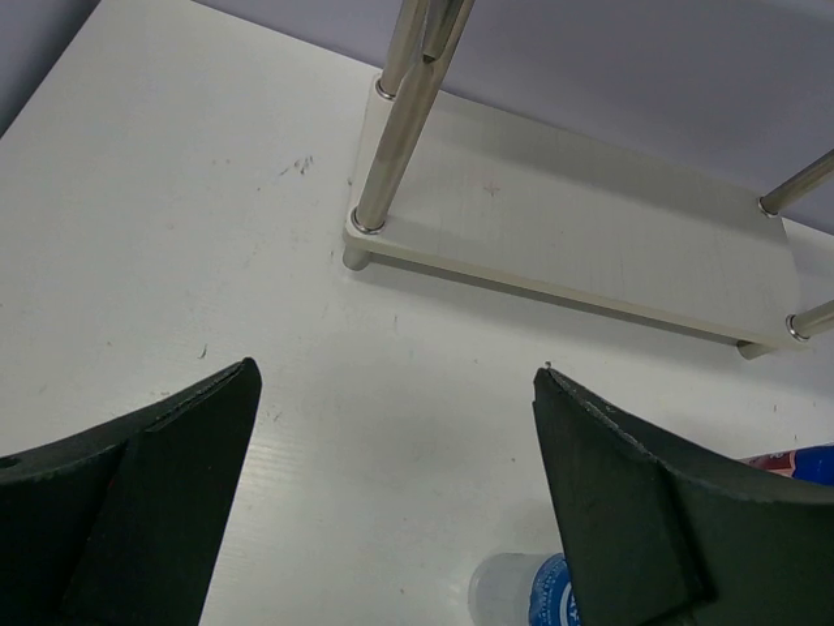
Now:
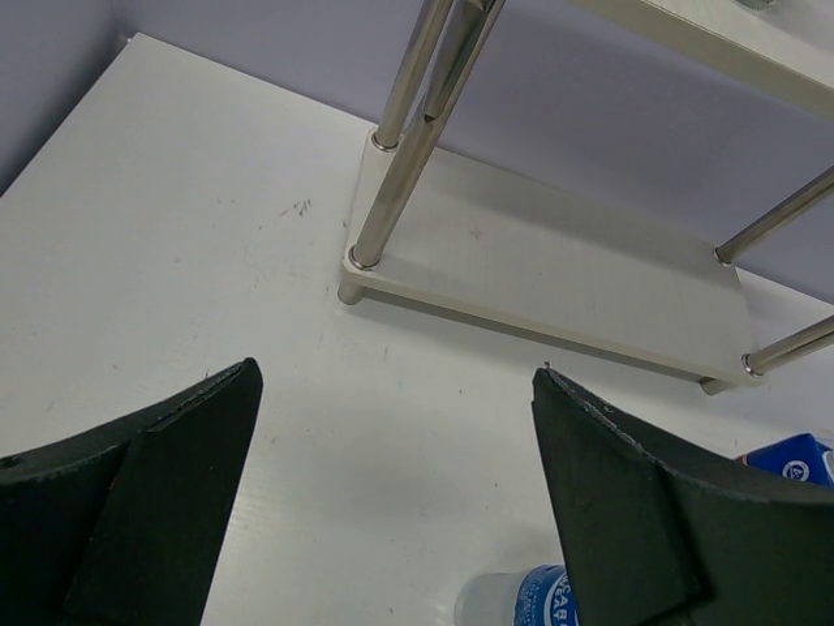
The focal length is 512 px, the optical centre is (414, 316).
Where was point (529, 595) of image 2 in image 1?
[545, 587]
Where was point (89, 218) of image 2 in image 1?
[75, 185]
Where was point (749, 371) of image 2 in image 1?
[794, 333]
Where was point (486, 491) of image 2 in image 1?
[503, 466]
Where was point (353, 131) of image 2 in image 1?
[358, 77]
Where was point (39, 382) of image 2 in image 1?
[31, 362]
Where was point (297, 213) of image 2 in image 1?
[298, 171]
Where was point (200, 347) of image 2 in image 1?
[197, 321]
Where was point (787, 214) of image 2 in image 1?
out of view
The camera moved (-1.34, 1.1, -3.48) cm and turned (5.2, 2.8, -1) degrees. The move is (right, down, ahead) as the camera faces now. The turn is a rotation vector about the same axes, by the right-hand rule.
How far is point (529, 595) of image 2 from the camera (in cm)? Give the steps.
In image 1: (545, 587)
Lens distortion: small
With the camera's turn undone = (545, 587) rotated by (-5.2, -2.8, 1) degrees = (520, 648)
Disparity in y = 648 - 595 = 53 px
Pixels from centre = 648 - 316 = 332 px
Depth = (focal length * move down - pixels from centre * move ahead) / disparity = (512 * 1.1 - 332 * (-3.48)) / 53 = (563.2 - (-1155.36)) / 53 = 1718.56 / 53 = 32.4 cm
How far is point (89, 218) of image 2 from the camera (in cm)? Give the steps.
In image 1: (75, 185)
Lens distortion: small
With the camera's turn undone = (75, 185) rotated by (-5.2, -2.8, 1) degrees = (47, 224)
Disparity in x = 47 - 89 = -42 px
Pixels from centre = 47 - 414 = -367 px
Depth = (focal length * move right - pixels from centre * move ahead) / disparity = (512 * (-1.34) - (-367) * (-3.48)) / (-42) = (-686.08 - 1277.16) / (-42) = -1963.24 / (-42) = 46.7 cm
